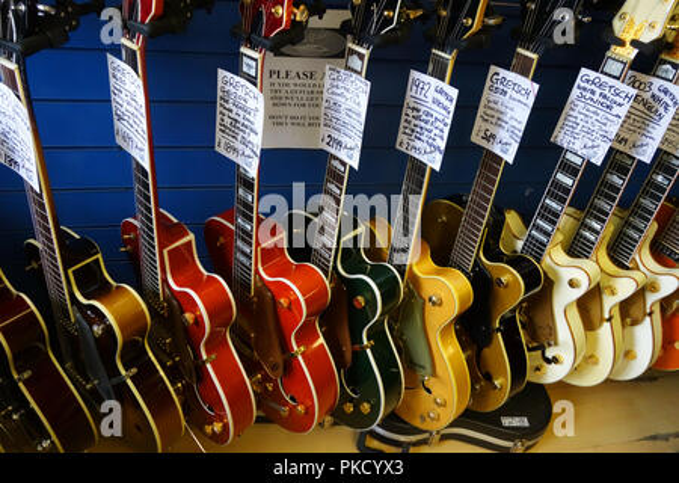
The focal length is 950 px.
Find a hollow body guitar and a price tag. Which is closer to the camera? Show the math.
Hollow body guitar: at (202, 331), depth ≈ 179.6 cm
Price tag: at (129, 110), depth ≈ 160.5 cm
Depths: 160.5 < 179.6
Answer: price tag
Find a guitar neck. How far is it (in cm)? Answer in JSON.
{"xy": [145, 192], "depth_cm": 169.7}
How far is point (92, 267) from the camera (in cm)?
176.8
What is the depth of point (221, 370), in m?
1.859
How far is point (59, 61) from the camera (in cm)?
180.1
